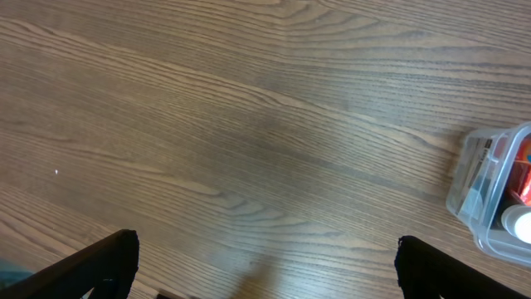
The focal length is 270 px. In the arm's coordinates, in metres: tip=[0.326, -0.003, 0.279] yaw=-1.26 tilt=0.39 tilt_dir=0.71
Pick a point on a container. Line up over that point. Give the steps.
Container: pixel (482, 193)
Going straight down, the gripper lands at: (298, 154)
Error right in the picture ≈ 0.190 m
Error up in the picture ≈ -0.025 m
Picture right, in the arm's axes = (cos(yaw), sin(yaw)) = (cos(-1.26), sin(-1.26)) = (0.306, -0.952)
Picture up, in the arm's axes = (-sin(yaw), cos(yaw)) = (0.952, 0.306)
Move = error right × picture right + error up × picture up = 0.190 × (0.306, -0.952) + (-0.025) × (0.952, 0.306) = (0.034, -0.189) m
Target = tip + move = (0.326, -0.003) + (0.034, -0.189) = (0.360, -0.192) m
Distance to move = √(0.034² + (-0.189)²) = 0.192 m
Lined up before moving (within 0.02 m)? 0.192 ≥ 0.02, so no
